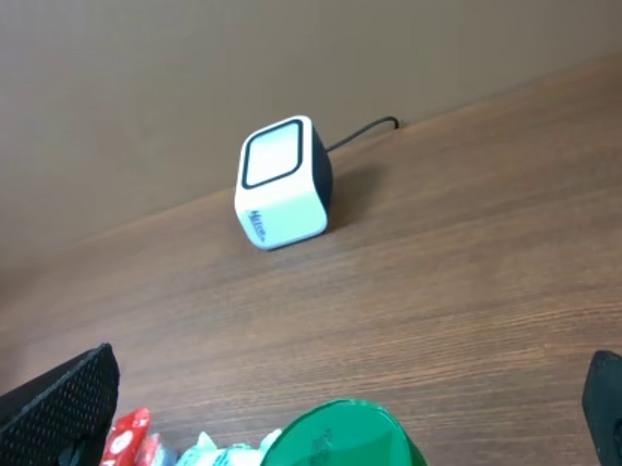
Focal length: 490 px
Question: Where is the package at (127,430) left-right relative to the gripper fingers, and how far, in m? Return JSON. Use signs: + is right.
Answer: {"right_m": -0.141}

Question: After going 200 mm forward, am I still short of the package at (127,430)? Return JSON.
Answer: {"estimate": false}

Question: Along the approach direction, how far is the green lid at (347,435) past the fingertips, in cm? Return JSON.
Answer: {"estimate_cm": 6.0}

